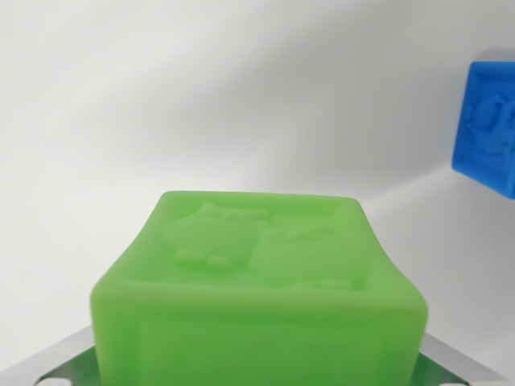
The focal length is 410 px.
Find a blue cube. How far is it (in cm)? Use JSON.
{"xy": [487, 129], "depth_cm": 18.5}
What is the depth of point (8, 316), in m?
0.24
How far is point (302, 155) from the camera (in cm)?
21.0
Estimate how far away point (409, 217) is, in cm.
21.9
